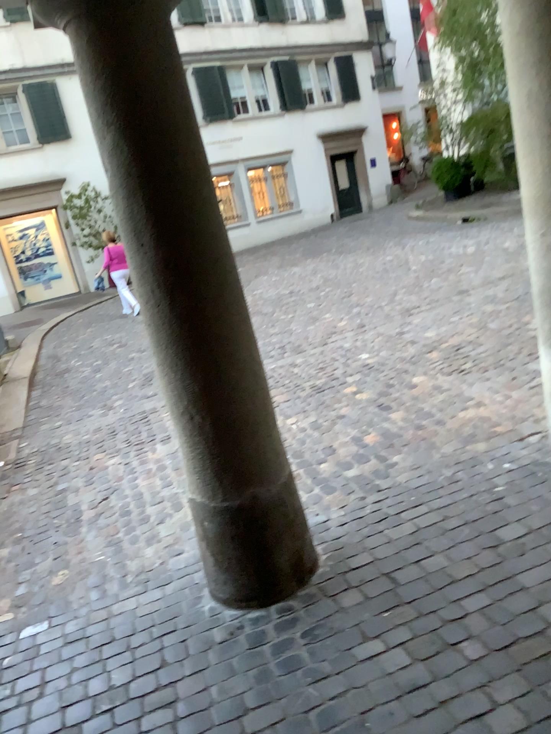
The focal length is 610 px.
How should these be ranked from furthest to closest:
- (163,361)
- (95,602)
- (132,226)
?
1. (95,602)
2. (163,361)
3. (132,226)

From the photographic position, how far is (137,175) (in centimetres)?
193

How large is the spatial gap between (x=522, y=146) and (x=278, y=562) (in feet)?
6.30

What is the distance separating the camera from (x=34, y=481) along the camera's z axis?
167 inches

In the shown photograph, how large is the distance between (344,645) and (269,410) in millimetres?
813

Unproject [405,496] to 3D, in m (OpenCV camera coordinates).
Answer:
(0.59, 0.62, 2.75)

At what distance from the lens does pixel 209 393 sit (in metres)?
2.09

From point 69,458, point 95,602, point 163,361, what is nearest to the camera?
point 163,361

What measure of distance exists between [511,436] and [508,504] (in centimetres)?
68

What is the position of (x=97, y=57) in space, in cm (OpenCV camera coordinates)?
(-54, -92, 185)

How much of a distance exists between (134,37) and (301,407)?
2841mm

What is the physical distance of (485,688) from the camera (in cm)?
165

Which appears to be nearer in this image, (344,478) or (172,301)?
(172,301)

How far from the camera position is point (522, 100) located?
2.45 metres

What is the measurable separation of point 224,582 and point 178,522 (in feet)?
2.92

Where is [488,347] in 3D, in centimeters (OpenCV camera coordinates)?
(157, -9, 447)

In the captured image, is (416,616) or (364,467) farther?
(364,467)

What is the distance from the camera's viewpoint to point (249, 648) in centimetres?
203

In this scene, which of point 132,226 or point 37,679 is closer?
point 132,226

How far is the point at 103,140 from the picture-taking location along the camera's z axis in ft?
6.43

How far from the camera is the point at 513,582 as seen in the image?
2037 mm

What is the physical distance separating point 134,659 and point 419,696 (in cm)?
99

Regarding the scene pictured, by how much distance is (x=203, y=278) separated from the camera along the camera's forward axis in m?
2.00
